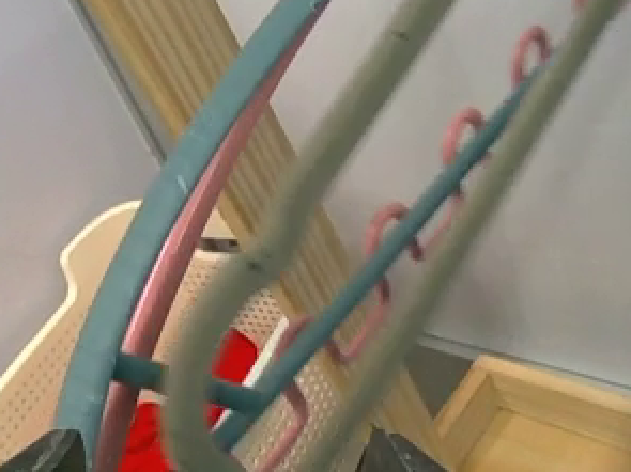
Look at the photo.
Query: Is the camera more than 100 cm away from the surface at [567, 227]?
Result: No.
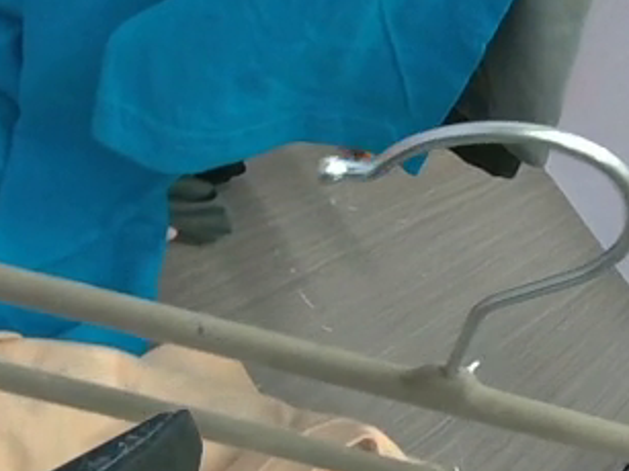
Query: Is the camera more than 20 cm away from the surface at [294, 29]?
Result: Yes.
